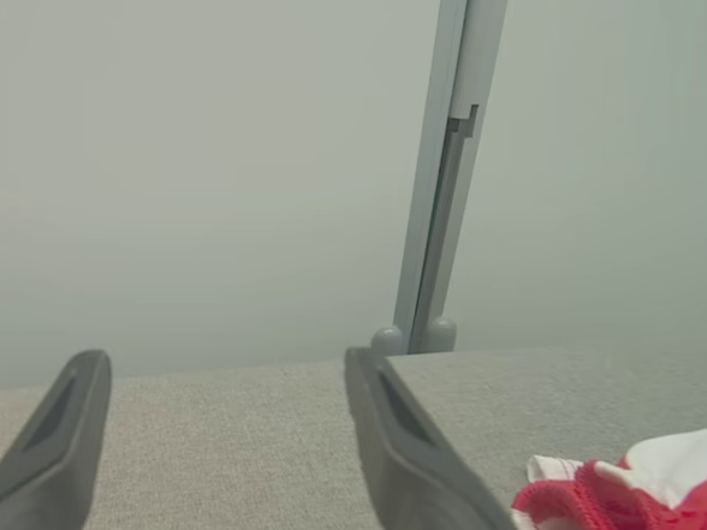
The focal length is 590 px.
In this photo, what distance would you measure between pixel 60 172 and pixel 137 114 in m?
0.096

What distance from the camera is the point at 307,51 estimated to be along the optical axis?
0.606 m

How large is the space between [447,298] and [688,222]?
0.328m

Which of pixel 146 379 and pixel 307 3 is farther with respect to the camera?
pixel 307 3

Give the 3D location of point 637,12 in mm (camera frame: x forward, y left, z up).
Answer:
(716, -297, 267)

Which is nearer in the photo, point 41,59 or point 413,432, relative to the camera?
point 413,432

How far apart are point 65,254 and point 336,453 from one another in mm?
410

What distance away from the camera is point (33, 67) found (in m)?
0.516

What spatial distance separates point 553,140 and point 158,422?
22.86 inches

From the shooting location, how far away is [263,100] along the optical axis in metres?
0.607

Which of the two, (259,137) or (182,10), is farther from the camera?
(259,137)

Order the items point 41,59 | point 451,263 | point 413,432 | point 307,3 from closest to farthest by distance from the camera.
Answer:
point 413,432 → point 41,59 → point 307,3 → point 451,263

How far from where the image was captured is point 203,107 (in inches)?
23.12

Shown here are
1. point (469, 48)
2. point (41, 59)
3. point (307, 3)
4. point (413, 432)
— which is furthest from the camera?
point (469, 48)

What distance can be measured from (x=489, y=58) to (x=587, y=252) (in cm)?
29.0

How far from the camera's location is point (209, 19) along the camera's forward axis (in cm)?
56.1

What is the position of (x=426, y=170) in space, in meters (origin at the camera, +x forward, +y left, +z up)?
(0.705, -0.077, 0.105)

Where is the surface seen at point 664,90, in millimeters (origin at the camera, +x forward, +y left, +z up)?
(765, -347, 196)

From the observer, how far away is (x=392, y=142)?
0.676 m

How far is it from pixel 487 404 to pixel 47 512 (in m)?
0.349

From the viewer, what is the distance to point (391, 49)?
63.6 cm

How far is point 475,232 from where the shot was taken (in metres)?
0.762

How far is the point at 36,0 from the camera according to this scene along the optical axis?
0.500 meters
